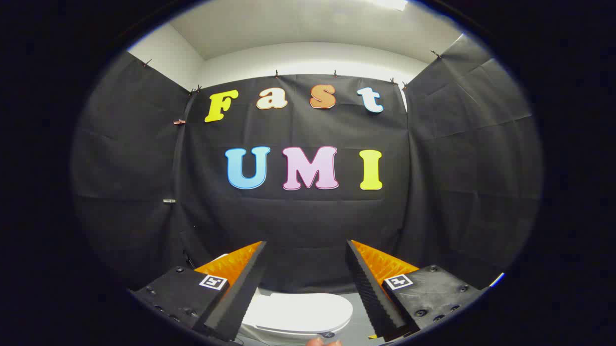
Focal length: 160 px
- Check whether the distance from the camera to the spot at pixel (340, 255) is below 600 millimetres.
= nope
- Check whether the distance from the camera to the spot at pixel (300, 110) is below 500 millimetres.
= nope
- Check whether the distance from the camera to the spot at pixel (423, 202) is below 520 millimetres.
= nope
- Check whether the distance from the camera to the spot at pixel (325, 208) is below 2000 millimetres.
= yep
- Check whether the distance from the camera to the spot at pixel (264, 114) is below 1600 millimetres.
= yep
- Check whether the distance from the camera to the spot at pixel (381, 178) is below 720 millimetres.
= nope
